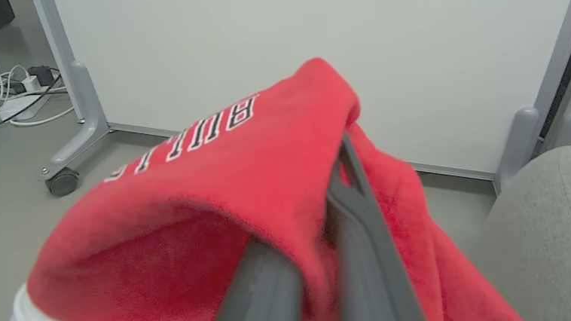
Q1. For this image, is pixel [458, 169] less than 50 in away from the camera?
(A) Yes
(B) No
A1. A

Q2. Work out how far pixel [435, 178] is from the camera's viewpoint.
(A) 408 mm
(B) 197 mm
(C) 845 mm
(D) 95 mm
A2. C

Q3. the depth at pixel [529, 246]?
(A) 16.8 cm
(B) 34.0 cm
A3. B

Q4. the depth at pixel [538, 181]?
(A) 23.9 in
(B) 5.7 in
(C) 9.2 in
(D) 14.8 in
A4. D

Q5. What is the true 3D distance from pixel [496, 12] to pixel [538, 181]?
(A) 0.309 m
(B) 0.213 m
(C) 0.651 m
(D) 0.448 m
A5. A

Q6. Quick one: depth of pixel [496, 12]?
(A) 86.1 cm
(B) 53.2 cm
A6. B

